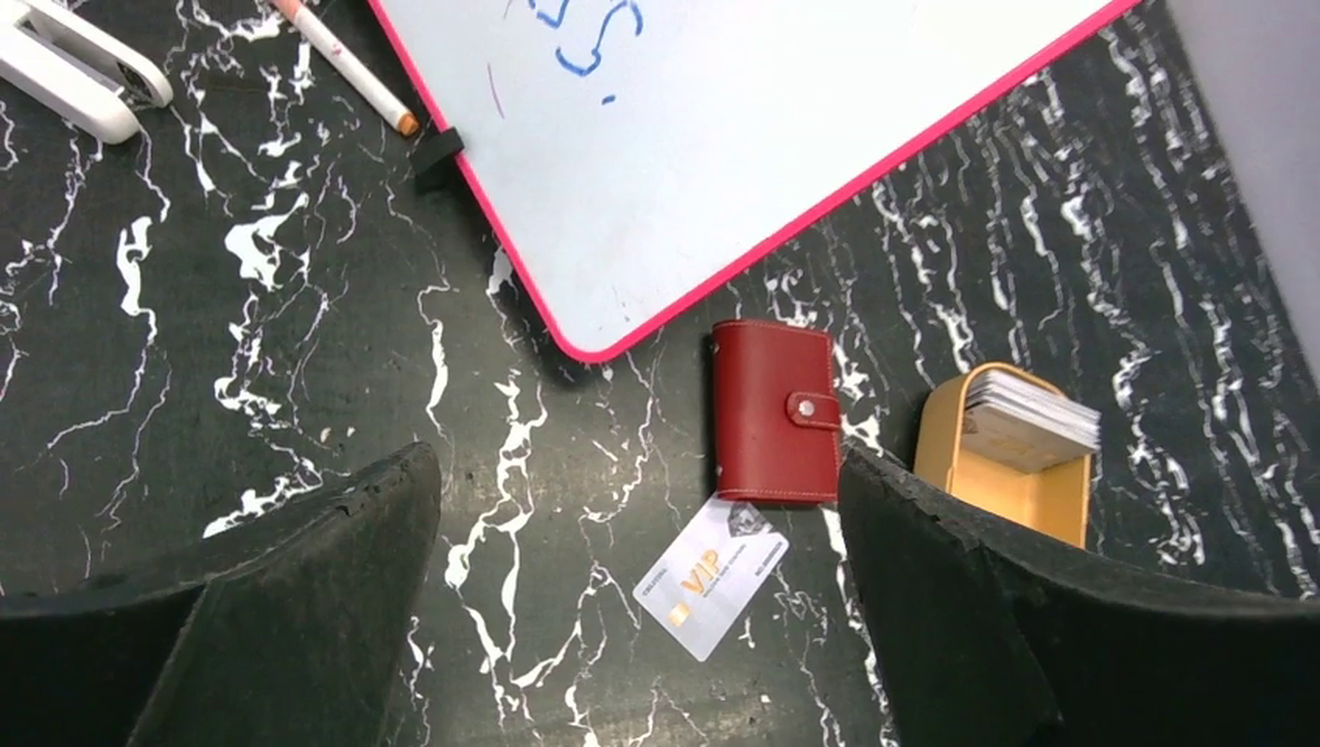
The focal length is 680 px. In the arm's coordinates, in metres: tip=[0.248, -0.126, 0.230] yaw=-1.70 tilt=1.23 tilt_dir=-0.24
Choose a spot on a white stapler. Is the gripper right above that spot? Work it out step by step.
White stapler: pixel (75, 69)
Going straight down, the gripper lands at: (505, 547)
Error right in the image ≈ -0.223 m
Error up in the image ≈ 0.208 m
Image right, in the arm's axes = (cos(yaw), sin(yaw)) = (cos(-1.70), sin(-1.70)) = (-0.129, -0.992)
Image up, in the arm's axes = (-sin(yaw), cos(yaw)) = (0.992, -0.129)
Move = error right × image right + error up × image up = -0.223 × (-0.129, -0.992) + 0.208 × (0.992, -0.129) = (0.235, 0.194) m
Goal = tip + move = (0.248, -0.126) + (0.235, 0.194) = (0.483, 0.068) m
Distance to move = √(0.235² + 0.194²) = 0.305 m
Lined up (within 0.02 m)? 0.305 ≥ 0.02, so no
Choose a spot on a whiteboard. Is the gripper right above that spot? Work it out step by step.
Whiteboard: pixel (676, 123)
Going straight down, the gripper lands at: (505, 547)
Error right in the image ≈ 0.048 m
Error up in the image ≈ 0.182 m
Image right, in the arm's axes = (cos(yaw), sin(yaw)) = (cos(-1.70), sin(-1.70)) = (-0.129, -0.992)
Image up, in the arm's axes = (-sin(yaw), cos(yaw)) = (0.992, -0.129)
Move = error right × image right + error up × image up = 0.048 × (-0.129, -0.992) + 0.182 × (0.992, -0.129) = (0.174, -0.071) m
Goal = tip + move = (0.248, -0.126) + (0.174, -0.071) = (0.422, -0.197) m
Distance to move = √(0.174² + (-0.071)²) = 0.188 m
Lined up (within 0.02 m)? 0.188 ≥ 0.02, so no
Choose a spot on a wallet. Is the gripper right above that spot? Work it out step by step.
Wallet: pixel (777, 405)
Going straight down, the gripper lands at: (505, 547)
Error right in the image ≈ 0.145 m
Error up in the image ≈ 0.082 m
Image right, in the arm's axes = (cos(yaw), sin(yaw)) = (cos(-1.70), sin(-1.70)) = (-0.129, -0.992)
Image up, in the arm's axes = (-sin(yaw), cos(yaw)) = (0.992, -0.129)
Move = error right × image right + error up × image up = 0.145 × (-0.129, -0.992) + 0.082 × (0.992, -0.129) = (0.063, -0.154) m
Goal = tip + move = (0.248, -0.126) + (0.063, -0.154) = (0.311, -0.280) m
Distance to move = √(0.063² + (-0.154)²) = 0.166 m
Lined up (within 0.02 m)? 0.166 ≥ 0.02, so no
